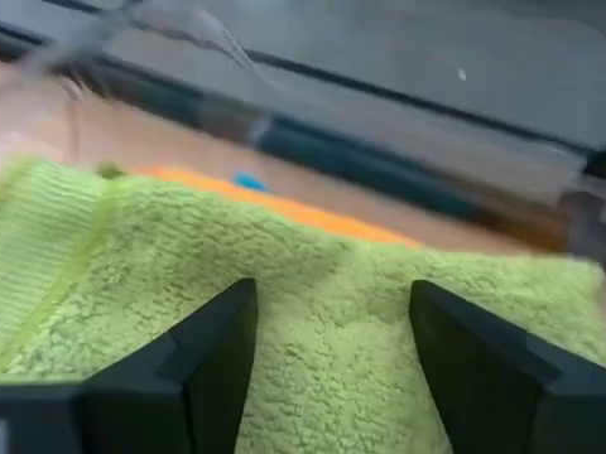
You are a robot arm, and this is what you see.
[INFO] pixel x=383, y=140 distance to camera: 248 millimeters
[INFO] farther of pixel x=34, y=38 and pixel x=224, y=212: Pixel x=34, y=38
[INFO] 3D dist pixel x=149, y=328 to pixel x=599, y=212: 248 millimeters
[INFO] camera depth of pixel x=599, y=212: 232 millimeters
